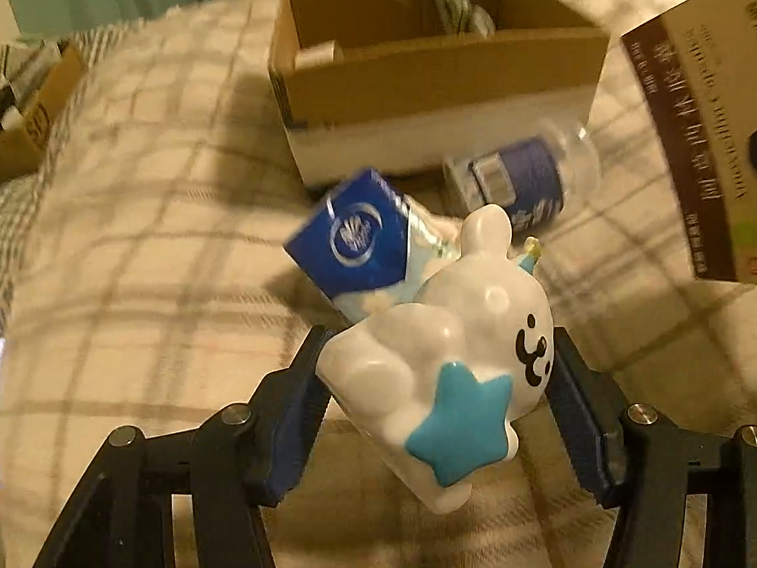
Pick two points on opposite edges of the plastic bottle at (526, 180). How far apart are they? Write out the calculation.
Actual size ≈ 5.1 cm
Edge pixels: (512, 143), (543, 222)
Size in pixels = √((543 − 512)² + (222 − 143)²) = 85 px
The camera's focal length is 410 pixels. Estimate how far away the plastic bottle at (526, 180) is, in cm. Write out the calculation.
Distance from the camera = focal length × actual size ÷ size in pixels = 410 × 5.1 ÷ 85 = 24.6 cm
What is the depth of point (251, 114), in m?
0.304
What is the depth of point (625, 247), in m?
0.197
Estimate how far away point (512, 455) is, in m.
0.079
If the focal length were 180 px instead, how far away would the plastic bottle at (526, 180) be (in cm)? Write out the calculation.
Distance from the camera = focal length × actual size ÷ size in pixels = 180 × 5.1 ÷ 85 = 10.8 cm
